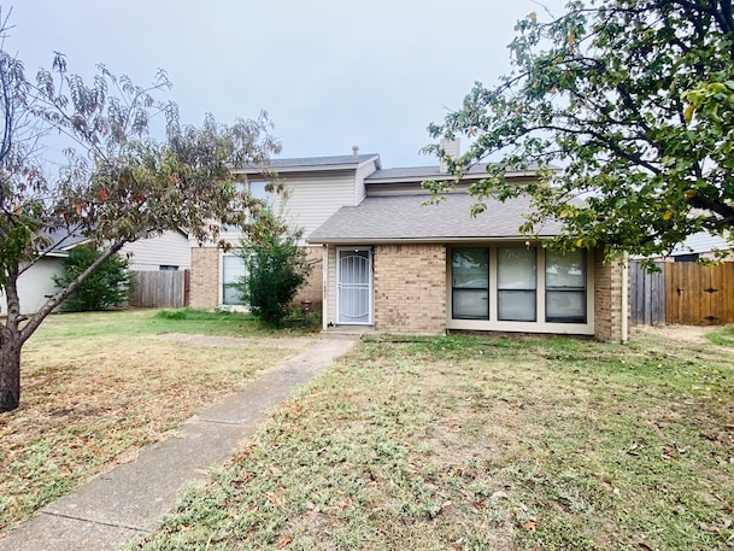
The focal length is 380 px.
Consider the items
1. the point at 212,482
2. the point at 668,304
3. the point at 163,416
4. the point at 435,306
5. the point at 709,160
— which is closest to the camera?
the point at 212,482

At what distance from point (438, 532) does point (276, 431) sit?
2.10 metres

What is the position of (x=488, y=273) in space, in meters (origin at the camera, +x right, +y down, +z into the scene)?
(3.18, -0.06, 9.87)

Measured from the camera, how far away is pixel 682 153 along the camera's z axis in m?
3.21

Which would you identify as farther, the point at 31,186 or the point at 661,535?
the point at 31,186

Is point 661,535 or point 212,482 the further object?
point 212,482

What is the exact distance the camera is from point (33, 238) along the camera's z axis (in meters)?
5.09

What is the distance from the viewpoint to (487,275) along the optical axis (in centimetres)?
990

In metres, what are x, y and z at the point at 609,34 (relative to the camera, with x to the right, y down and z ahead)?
(2.90, -2.89, 4.51)

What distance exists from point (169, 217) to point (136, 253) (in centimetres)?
1615

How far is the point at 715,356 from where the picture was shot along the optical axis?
7.33m

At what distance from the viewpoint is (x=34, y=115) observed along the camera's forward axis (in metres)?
4.67

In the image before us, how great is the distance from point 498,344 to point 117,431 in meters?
7.18

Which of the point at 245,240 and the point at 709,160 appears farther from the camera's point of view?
the point at 245,240

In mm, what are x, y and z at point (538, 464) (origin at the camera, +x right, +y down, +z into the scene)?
(1464, 1617, 3241)

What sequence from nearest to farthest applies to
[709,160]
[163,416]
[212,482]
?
1. [212,482]
2. [709,160]
3. [163,416]

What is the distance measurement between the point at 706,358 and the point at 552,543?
715 cm

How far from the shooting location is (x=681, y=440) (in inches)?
146

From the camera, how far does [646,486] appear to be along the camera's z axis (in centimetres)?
291

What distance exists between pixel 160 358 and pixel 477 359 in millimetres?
6068

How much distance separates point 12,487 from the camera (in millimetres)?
2965

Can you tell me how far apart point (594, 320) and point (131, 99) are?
10296 mm

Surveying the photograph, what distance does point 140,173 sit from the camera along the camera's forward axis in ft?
14.6
